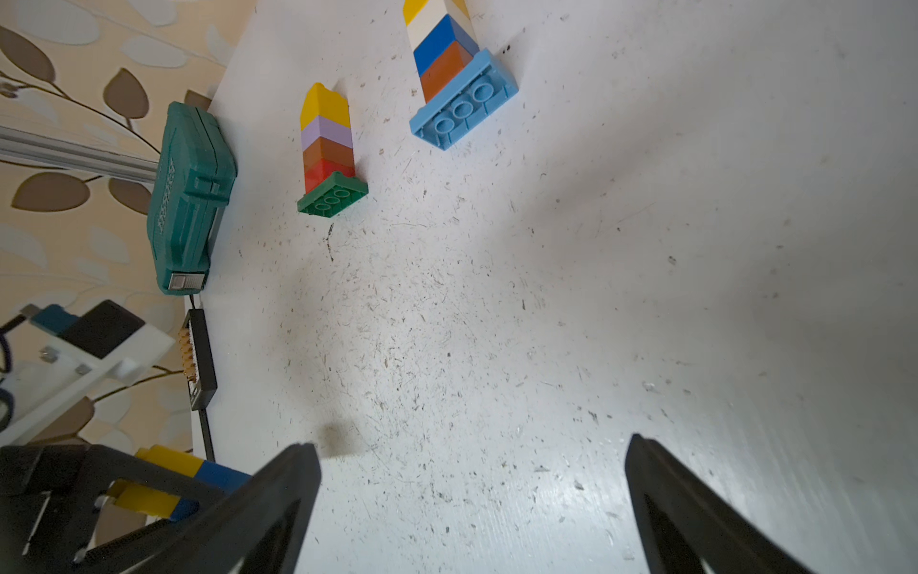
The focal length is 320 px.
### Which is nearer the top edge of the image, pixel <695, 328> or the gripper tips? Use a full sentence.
Pixel <695, 328> is nearer the top of the image than the gripper tips.

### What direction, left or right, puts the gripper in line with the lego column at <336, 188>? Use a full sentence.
The side of the gripper that the lego column at <336, 188> is on is the left.

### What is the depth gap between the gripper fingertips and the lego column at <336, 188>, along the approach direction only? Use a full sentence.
The lego column at <336, 188> lies ahead of the gripper tips, along the gripper axis, by 21.1 cm.

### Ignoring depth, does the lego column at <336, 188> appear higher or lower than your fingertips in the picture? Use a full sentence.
In the picture, the lego column at <336, 188> appears higher than the fingertips.

